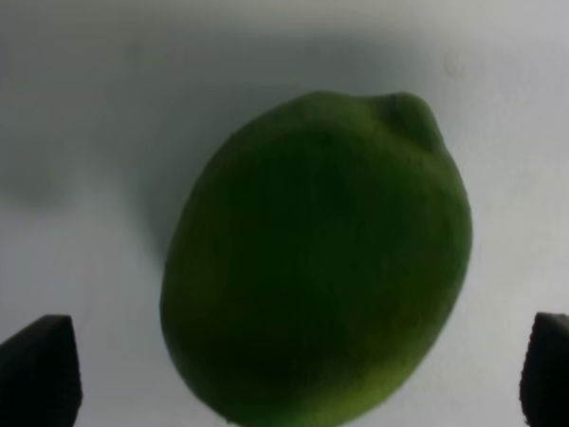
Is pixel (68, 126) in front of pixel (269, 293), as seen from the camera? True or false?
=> False
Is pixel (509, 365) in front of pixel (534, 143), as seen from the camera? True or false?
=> True
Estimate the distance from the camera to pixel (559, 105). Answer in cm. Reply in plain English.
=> The camera's distance to pixel (559, 105) comes out to 15.0 cm.
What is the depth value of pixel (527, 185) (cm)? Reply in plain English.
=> In camera coordinates, pixel (527, 185) has a depth of 15.5 cm.
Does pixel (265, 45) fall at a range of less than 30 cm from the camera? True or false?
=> True
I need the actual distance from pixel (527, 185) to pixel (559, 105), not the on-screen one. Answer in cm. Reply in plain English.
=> A string stretched from pixel (527, 185) to pixel (559, 105) would measure 2.2 cm.
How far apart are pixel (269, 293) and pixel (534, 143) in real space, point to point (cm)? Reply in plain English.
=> As the crow flies, pixel (269, 293) to pixel (534, 143) is 8.8 cm.
